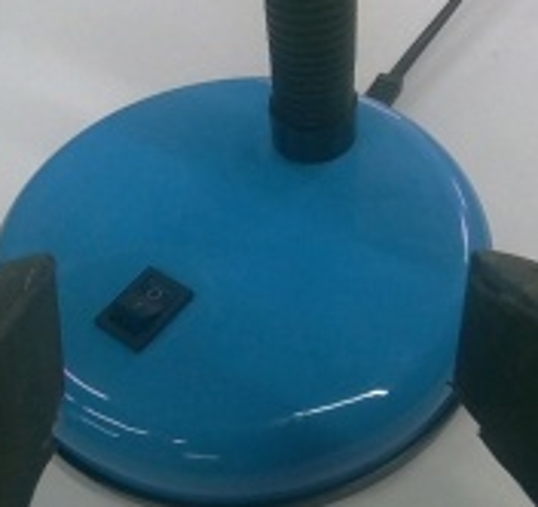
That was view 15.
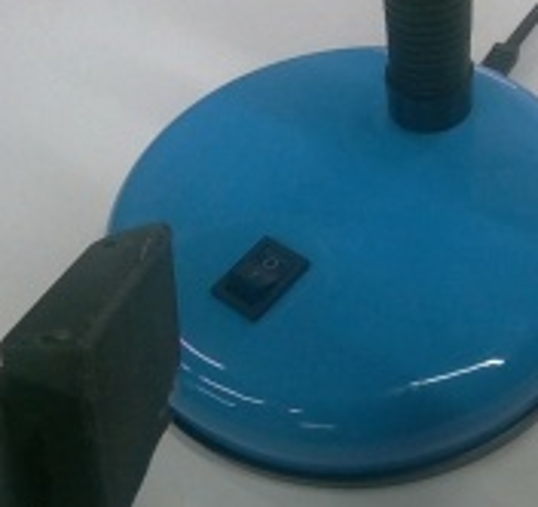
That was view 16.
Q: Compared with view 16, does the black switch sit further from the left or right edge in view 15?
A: right
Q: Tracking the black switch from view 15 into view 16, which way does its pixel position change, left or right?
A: right
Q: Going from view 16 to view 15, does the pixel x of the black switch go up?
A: no
